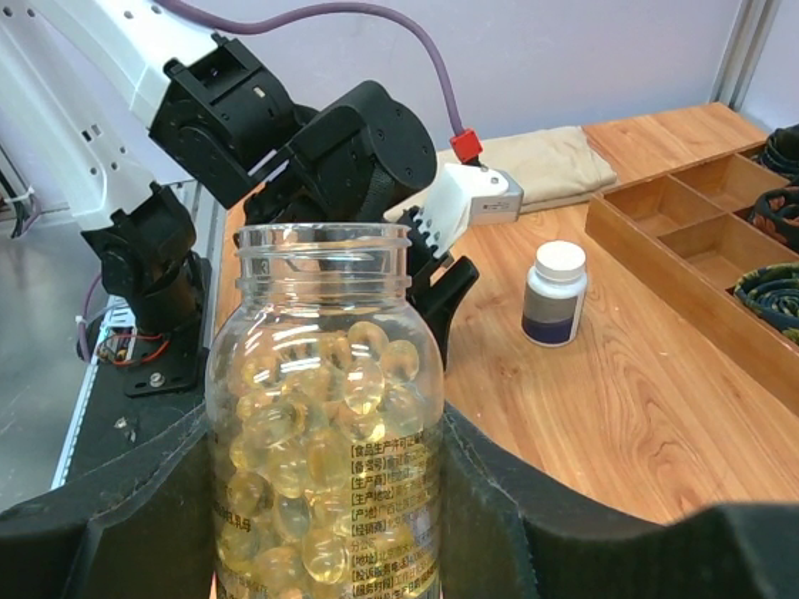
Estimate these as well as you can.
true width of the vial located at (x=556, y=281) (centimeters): 4.7
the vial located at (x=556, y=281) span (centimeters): 9.3
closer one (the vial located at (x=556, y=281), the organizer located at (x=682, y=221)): vial
